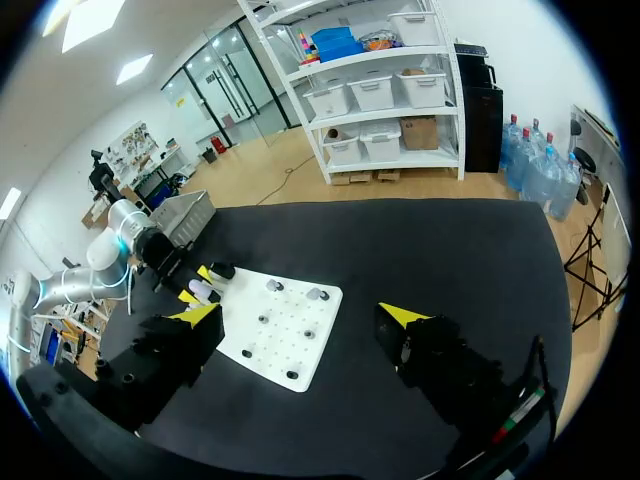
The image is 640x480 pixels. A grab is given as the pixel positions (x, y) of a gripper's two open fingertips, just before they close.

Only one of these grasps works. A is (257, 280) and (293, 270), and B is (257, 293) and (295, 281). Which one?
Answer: B

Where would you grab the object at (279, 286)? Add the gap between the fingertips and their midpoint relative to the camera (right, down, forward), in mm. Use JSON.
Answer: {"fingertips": [[267, 299], [286, 277]], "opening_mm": 46, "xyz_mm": [-48, 87, 327]}

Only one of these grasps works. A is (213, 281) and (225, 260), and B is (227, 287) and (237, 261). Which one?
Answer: B

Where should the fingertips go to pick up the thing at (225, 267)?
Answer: [[225, 284], [236, 263]]

